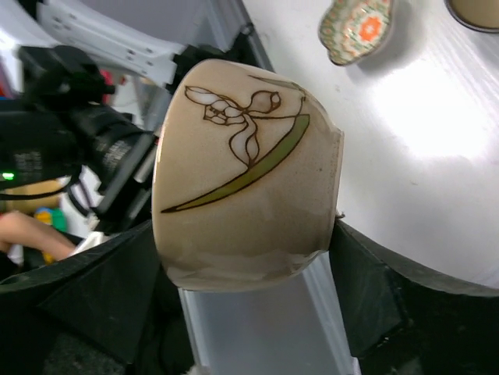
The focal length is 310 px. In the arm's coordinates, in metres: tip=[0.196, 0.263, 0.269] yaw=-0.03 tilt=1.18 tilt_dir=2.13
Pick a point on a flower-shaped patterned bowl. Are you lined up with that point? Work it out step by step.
Flower-shaped patterned bowl: at (354, 29)
Going straight down, the gripper lands at: (459, 204)
Gap right in the picture ≈ -0.113 m
Gap up in the picture ≈ 0.217 m
Picture right, in the arm's axes = (cos(yaw), sin(yaw)) = (cos(-0.03), sin(-0.03)) = (1.000, -0.030)
Picture up, in the arm's axes = (-sin(yaw), cos(yaw)) = (0.030, 1.000)
Move = gap right × picture right + gap up × picture up = -0.113 × (1.000, -0.030) + 0.217 × (0.030, 1.000) = (-0.106, 0.220) m
Goal = tip + move = (0.196, 0.263) + (-0.106, 0.220) = (0.090, 0.483) m
Distance to move = √((-0.106)² + 0.220²) = 0.244 m
Lined up (within 0.02 m)? 0.244 ≥ 0.02, so no
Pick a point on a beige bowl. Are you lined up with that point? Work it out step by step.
Beige bowl: at (248, 160)
Going straight down, the gripper lands at: (459, 204)
Gap right in the picture ≈ 0.035 m, after correcting for the viewing angle (in raw pixels, the point is left of the landing spot)
Gap up in the picture ≈ 0.027 m
Picture right, in the arm's axes = (cos(yaw), sin(yaw)) = (cos(-0.03), sin(-0.03)) = (1.000, -0.030)
Picture up, in the arm's axes = (-sin(yaw), cos(yaw)) = (0.030, 1.000)
Move = gap right × picture right + gap up × picture up = 0.035 × (1.000, -0.030) + 0.027 × (0.030, 1.000) = (0.036, 0.026) m
Goal = tip + move = (0.196, 0.263) + (0.036, 0.026) = (0.232, 0.289) m
Distance to move = √(0.036² + 0.026²) = 0.044 m
Lined up (within 0.02 m)? 0.044 ≥ 0.02, so no
